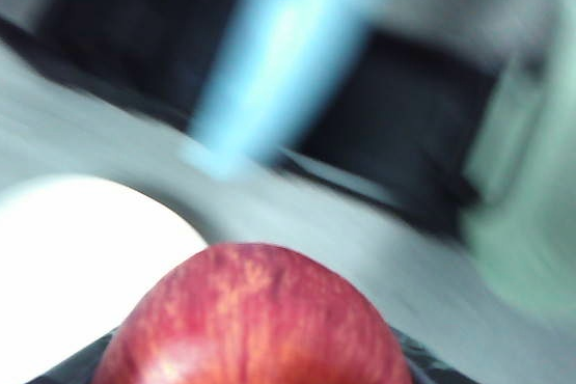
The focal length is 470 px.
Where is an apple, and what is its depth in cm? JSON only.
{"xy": [251, 352], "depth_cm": 7.8}
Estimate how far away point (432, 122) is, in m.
0.304
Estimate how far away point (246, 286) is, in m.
0.085
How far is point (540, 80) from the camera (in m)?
0.274
